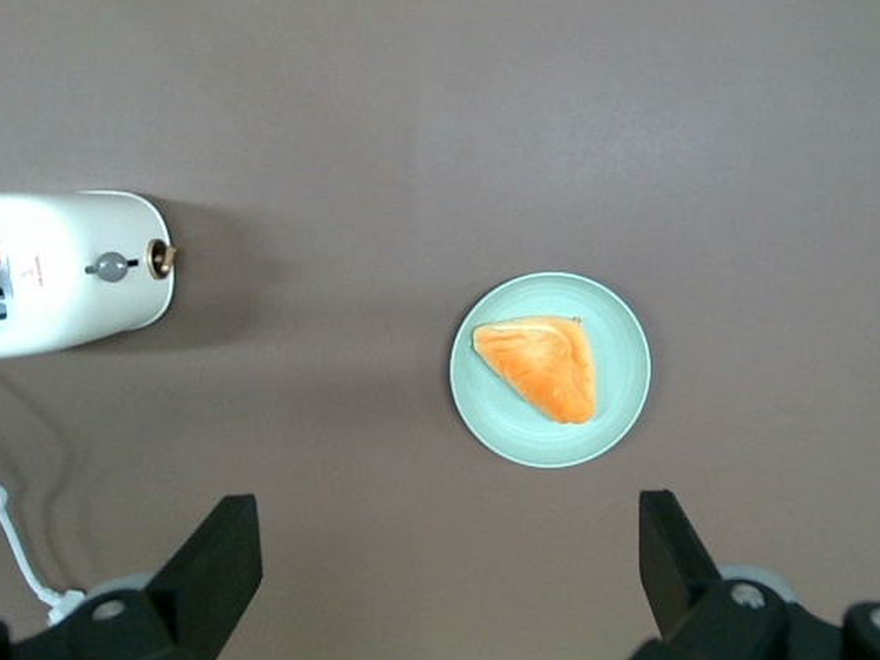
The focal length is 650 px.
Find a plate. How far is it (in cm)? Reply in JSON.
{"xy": [506, 423], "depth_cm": 65.6}
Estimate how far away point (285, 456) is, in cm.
66.7
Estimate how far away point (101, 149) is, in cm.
63.8
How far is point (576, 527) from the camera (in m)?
0.678
